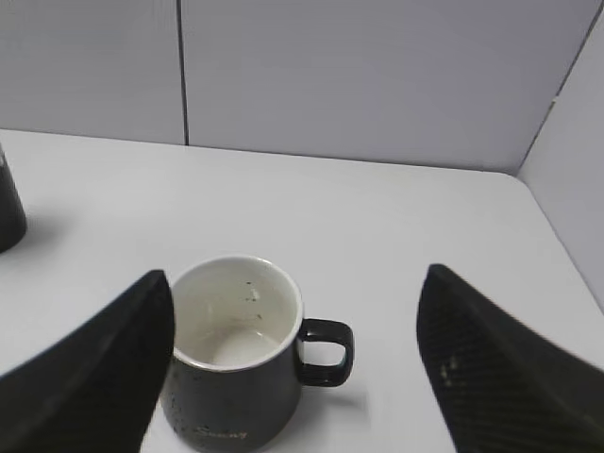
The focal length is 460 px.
[INFO] measured depth of the mug @ (x=235, y=348): 330 mm
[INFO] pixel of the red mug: red mug not visible
